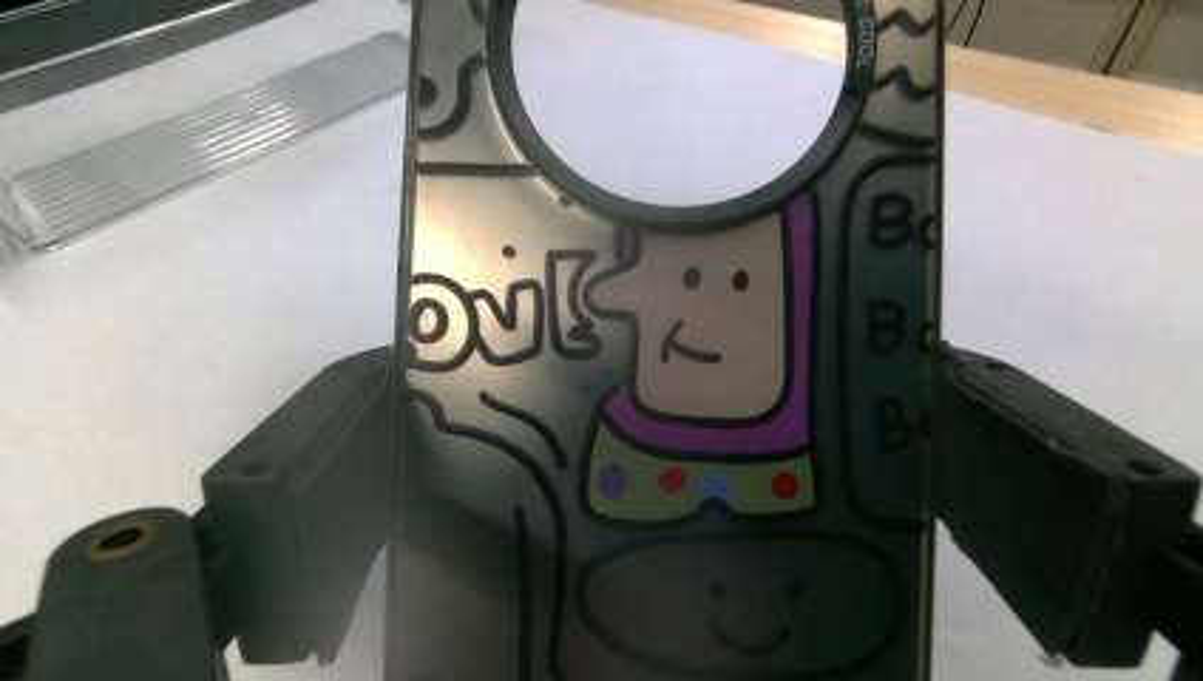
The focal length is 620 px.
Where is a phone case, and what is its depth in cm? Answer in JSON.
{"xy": [665, 341], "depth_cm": 7.5}
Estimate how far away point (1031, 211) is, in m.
0.245
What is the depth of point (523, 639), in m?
0.075
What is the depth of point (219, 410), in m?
0.214
